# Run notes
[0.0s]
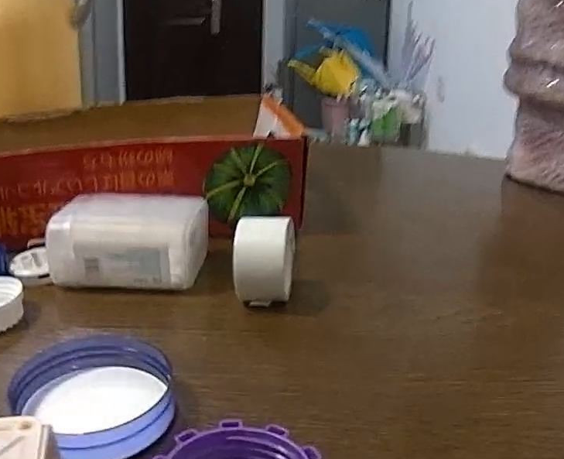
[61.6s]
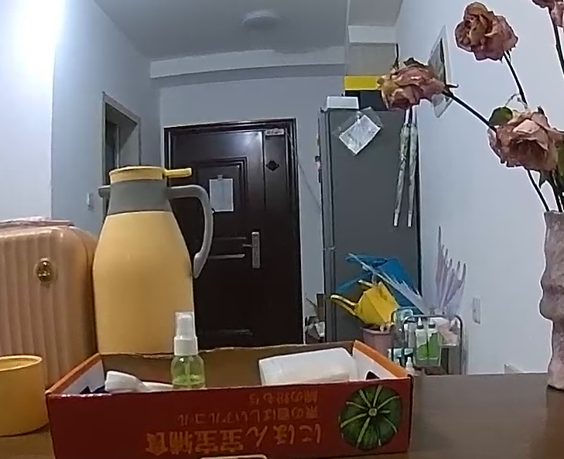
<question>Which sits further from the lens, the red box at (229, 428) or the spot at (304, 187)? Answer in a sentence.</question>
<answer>When the spot at (304, 187) and the red box at (229, 428) are compared by camera distance, the farther is the spot at (304, 187).</answer>
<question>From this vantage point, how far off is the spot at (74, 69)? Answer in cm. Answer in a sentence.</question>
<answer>The image puts the spot at (74, 69) at a depth of 332.4 cm.</answer>
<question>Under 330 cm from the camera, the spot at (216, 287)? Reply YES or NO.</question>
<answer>NO</answer>
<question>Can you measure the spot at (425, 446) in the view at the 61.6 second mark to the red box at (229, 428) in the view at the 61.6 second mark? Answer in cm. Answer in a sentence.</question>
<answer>A string stretched from the spot at (425, 446) in the view at the 61.6 second mark to the red box at (229, 428) in the view at the 61.6 second mark would measure 18.8 cm.</answer>
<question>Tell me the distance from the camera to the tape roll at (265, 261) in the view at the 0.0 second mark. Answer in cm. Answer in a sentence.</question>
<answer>The z-distance from the camera to the tape roll at (265, 261) in the view at the 0.0 second mark is 28.7 cm.</answer>
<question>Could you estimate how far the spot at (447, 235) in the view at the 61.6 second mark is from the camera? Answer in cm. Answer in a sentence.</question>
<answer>The spot at (447, 235) in the view at the 61.6 second mark is at a depth of 256.2 cm.</answer>
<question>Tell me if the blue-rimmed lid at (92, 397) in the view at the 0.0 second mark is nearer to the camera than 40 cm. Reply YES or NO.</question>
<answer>YES</answer>
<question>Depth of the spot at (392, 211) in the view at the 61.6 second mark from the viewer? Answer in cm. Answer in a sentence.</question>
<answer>The spot at (392, 211) in the view at the 61.6 second mark has a depth from the camera of 332.2 cm.</answer>
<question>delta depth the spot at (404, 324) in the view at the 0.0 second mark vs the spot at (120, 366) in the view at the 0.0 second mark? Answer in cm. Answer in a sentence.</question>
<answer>Compared with the spot at (120, 366) in the view at the 0.0 second mark, the spot at (404, 324) in the view at the 0.0 second mark is farther from the lens by 5.1 cm.</answer>
